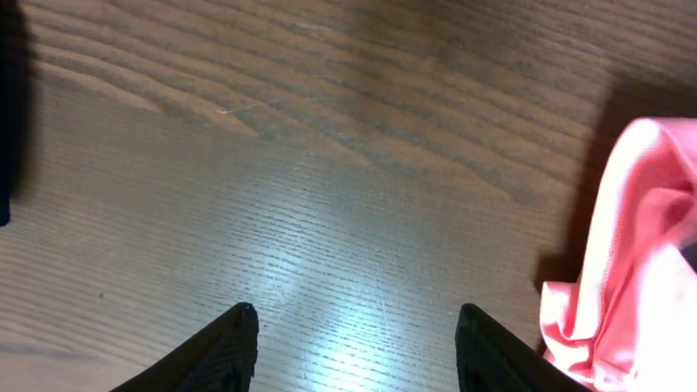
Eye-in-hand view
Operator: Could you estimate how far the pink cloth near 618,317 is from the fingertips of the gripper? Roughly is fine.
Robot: 7 inches
